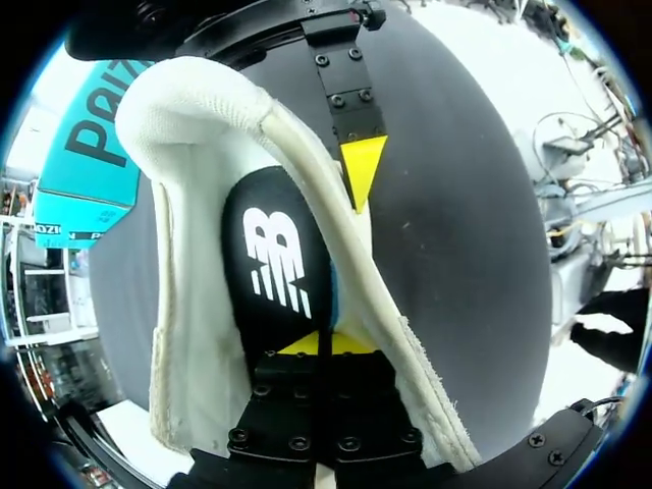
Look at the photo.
### Report the depth value at the spot at (x=343, y=69).
Close to 6.5 centimetres.

### need distance the spot at (x=417, y=97) to the spot at (x=429, y=335)
About 17.4 centimetres.

### Determine whether the spot at (x=417, y=97) is located at a distance greater than 30 centimetres from the camera. Write 1 for yes and 0 for no.
0

### How far back from the lens is the spot at (x=265, y=256)?
The spot at (x=265, y=256) sits about 10.9 centimetres away.

### Range to the spot at (x=440, y=357)?
11.8 centimetres from the camera.

### Estimate how far from the lens the spot at (x=429, y=335) is.
It's 12.0 centimetres away.

### What is the distance between the spot at (x=235, y=259) and the spot at (x=343, y=69), measured point to point?
Just about 11.0 centimetres.

